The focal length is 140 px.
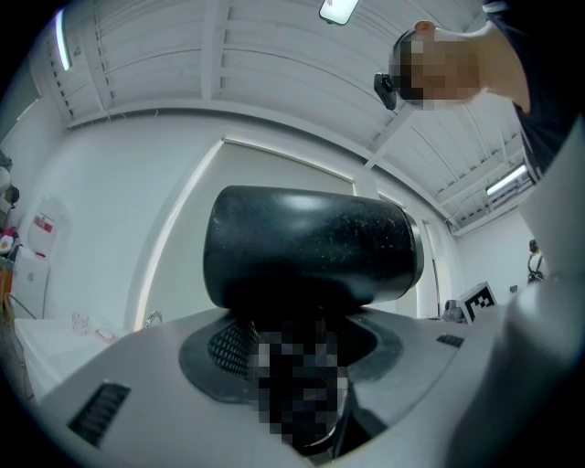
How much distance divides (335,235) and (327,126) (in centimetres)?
181.6

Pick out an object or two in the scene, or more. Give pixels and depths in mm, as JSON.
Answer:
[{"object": "barrel", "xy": [311, 244], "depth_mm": 73}]

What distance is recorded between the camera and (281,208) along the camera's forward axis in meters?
0.079

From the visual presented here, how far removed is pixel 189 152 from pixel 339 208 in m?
1.325

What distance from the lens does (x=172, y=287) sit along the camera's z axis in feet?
2.197

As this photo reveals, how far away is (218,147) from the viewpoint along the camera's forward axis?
1.185m

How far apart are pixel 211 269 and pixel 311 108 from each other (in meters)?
1.771

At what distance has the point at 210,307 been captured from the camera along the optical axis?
707 mm

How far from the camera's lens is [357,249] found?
0.075m

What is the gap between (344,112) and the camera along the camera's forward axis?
1.170 m

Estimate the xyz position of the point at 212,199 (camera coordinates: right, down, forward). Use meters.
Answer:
(-0.619, -0.266, 0.974)

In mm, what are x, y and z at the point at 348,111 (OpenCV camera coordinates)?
(614, -1334, 1142)

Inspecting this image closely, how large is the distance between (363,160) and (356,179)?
316 mm

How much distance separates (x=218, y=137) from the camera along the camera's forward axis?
1.118 m

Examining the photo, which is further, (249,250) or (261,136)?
(261,136)

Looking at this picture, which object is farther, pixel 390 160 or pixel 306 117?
pixel 390 160

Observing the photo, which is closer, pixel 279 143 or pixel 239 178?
pixel 239 178

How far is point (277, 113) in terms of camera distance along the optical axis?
110.9 centimetres
